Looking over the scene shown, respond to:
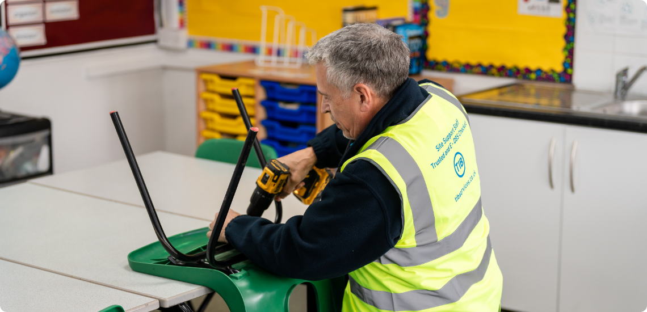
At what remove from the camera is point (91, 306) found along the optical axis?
1.33 m

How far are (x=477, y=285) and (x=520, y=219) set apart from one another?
4.38ft

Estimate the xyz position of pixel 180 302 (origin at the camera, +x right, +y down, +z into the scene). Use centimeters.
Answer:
(-32, 32, 140)

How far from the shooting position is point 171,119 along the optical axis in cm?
441

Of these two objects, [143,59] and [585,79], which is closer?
[585,79]

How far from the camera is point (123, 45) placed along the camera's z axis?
13.2 ft

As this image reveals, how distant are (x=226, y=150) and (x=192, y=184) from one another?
0.98 feet

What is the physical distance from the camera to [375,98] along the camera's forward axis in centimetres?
132

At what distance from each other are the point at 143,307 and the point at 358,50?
69 centimetres

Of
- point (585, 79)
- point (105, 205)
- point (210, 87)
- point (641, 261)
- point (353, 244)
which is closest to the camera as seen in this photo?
point (353, 244)

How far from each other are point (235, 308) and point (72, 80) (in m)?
2.80

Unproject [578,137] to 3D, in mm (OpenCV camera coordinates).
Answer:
(1003, -73, 2490)

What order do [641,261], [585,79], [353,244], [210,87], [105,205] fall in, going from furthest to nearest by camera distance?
[210,87]
[585,79]
[641,261]
[105,205]
[353,244]

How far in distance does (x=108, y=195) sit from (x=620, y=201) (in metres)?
1.88

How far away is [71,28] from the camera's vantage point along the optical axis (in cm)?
370

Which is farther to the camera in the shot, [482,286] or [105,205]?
[105,205]

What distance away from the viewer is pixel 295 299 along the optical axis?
2875mm

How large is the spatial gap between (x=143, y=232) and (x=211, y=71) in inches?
73.2

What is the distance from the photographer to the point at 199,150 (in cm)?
256

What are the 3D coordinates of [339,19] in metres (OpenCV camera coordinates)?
(0.09, -0.78, 3.59)

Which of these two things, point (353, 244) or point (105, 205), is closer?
point (353, 244)

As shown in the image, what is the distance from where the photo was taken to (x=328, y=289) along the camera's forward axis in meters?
1.65

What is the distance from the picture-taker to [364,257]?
1259 millimetres
